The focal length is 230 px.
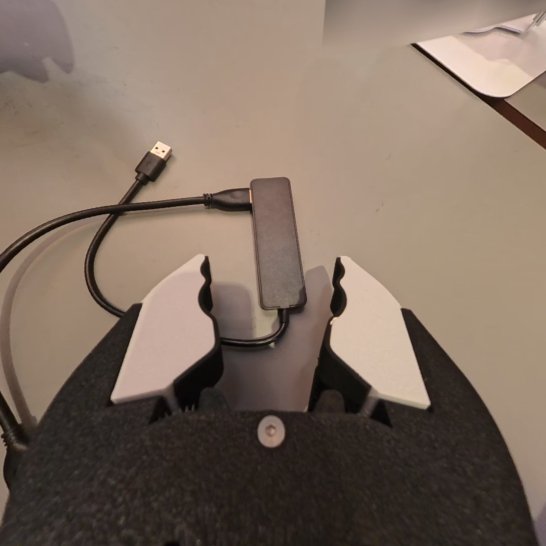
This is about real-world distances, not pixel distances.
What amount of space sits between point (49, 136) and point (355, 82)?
279mm

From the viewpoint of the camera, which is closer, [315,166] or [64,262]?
[64,262]

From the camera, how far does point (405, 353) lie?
71 mm

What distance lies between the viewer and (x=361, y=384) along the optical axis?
6.2 cm

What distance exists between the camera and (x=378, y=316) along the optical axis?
0.276ft

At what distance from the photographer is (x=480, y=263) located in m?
0.177

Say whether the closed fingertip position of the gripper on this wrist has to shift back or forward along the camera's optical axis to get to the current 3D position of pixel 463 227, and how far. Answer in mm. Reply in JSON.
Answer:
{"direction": "forward", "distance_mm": 42}

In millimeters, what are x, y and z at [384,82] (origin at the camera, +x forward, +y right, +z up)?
(228, 111, 189)

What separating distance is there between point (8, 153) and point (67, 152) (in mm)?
45

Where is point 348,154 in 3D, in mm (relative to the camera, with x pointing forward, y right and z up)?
(201, 66, 104)

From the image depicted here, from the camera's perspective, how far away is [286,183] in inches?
6.93

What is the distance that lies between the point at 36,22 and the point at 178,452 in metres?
0.400

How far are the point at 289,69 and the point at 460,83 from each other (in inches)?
6.89

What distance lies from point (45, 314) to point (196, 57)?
261 millimetres

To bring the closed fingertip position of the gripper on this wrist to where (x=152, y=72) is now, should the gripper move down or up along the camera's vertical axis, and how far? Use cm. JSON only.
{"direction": "up", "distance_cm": 17.9}

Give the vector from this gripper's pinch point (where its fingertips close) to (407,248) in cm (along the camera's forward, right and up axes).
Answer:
(3.5, 10.5, 1.0)

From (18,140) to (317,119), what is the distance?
25.2 centimetres

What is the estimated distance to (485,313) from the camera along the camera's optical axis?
166 millimetres

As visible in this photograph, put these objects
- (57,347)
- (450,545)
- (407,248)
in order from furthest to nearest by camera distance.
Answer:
1. (407,248)
2. (57,347)
3. (450,545)

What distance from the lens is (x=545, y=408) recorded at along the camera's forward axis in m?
0.150

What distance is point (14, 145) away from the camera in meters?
0.186

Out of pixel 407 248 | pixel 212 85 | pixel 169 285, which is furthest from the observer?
pixel 212 85

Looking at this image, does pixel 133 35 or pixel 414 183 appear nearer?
pixel 414 183

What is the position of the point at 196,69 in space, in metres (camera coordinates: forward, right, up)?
(0.220, -0.073, 0.195)

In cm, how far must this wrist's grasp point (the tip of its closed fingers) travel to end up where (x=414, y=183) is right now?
14.7

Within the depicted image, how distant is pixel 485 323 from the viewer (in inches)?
6.46

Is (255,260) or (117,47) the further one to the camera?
(117,47)
